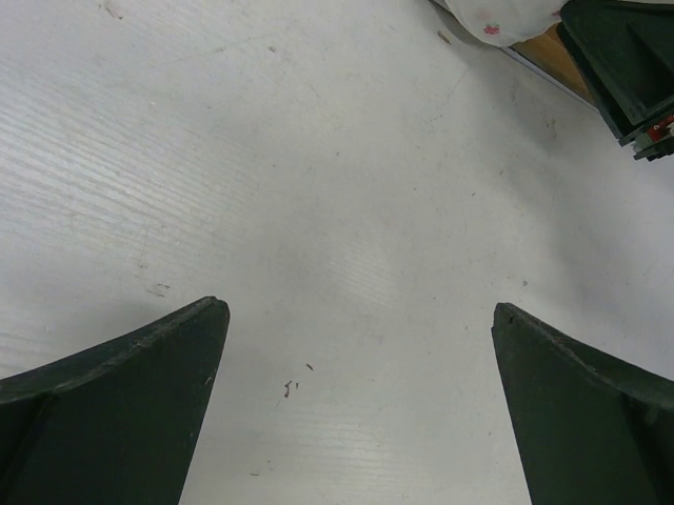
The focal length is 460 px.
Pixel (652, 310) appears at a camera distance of 44.2 cm.
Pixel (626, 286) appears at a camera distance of 41.4 cm.
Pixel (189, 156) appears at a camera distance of 21.5 cm.
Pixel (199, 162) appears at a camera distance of 21.8 cm.
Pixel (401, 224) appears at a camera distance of 27.7 cm.
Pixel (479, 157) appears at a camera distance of 31.1 cm.
